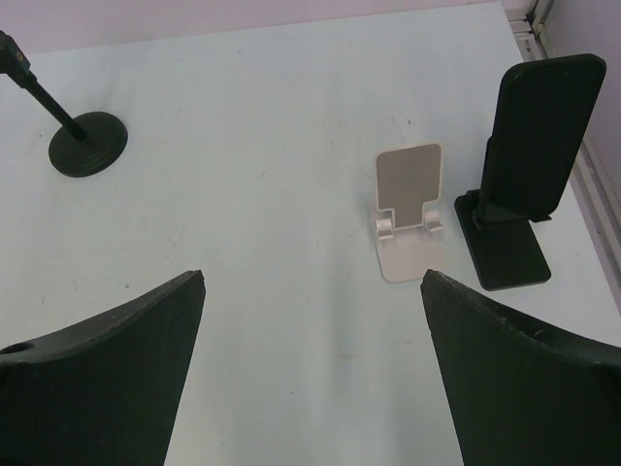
Operator: To close up the packing gap between the gripper and the upright phone, which direction should the upright phone be pushed, as seen from the camera, right or left?
Robot: Left
Operator: Would rotating the camera to the left push the upright phone further from the centre of view?
Robot: Yes
